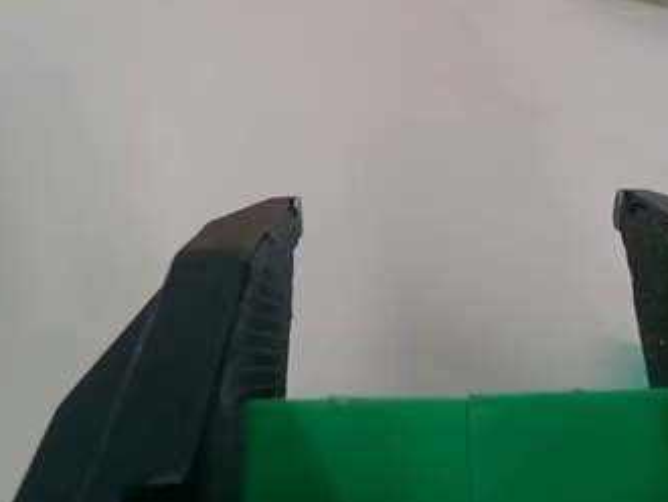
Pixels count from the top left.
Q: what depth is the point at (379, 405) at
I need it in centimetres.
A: It's about 7.0 centimetres away.
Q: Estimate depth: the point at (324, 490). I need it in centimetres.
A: That's 6.8 centimetres.
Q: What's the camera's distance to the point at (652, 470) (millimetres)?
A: 65 millimetres or so.
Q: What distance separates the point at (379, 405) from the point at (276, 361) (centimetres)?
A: Estimated: 1.9 centimetres.
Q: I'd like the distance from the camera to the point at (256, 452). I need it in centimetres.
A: About 6.9 centimetres from the camera.
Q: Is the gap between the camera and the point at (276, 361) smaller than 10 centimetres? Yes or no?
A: Yes.
